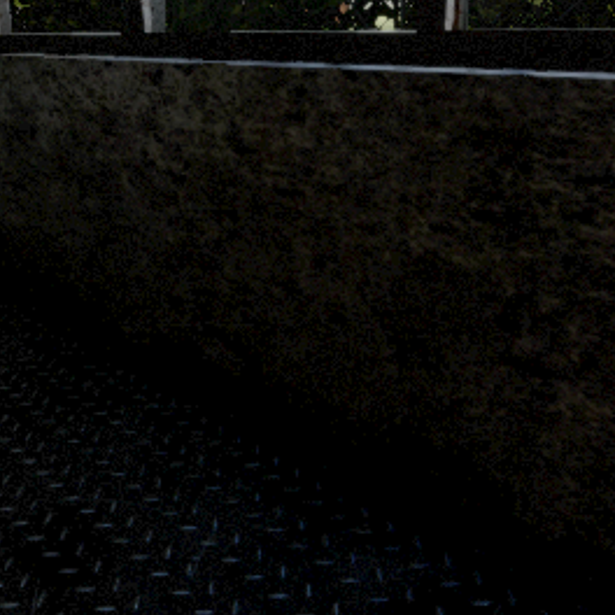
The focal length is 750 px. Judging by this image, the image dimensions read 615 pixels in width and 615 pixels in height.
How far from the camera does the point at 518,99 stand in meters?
1.23

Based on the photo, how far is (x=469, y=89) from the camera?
1278 millimetres

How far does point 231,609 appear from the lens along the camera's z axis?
141 cm

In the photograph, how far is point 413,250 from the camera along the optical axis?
1459 millimetres

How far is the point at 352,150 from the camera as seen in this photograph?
1480 millimetres

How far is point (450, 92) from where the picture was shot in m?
1.30

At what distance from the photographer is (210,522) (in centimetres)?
162

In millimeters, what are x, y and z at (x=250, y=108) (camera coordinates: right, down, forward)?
(-134, -452, 1631)

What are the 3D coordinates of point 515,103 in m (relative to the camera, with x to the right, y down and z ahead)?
(0.33, -0.34, 1.23)

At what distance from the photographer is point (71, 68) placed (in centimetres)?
207

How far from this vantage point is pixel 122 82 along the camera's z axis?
75.7 inches
